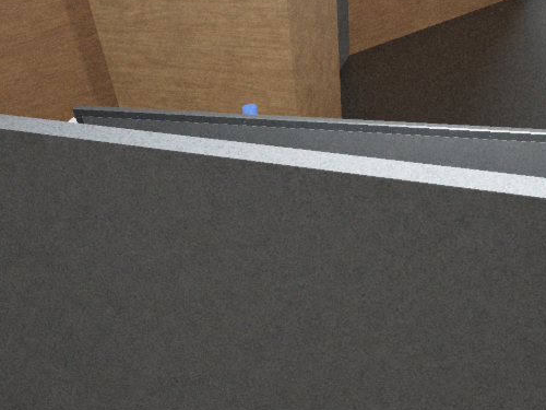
Query: What distance separates pixel (254,109) from the camera?
Result: Pixel (254,109) sits about 129.5 cm away.
Query: Pixel (335,100) or pixel (449,145), which one's closer?
Result: Looks like pixel (449,145).
Query: depth from camera for pixel (295,118)
Result: Pixel (295,118) sits about 59.0 cm away.
Query: distance from pixel (449,145) to pixel (485,137)?
Result: Somewhere around 3.3 cm.
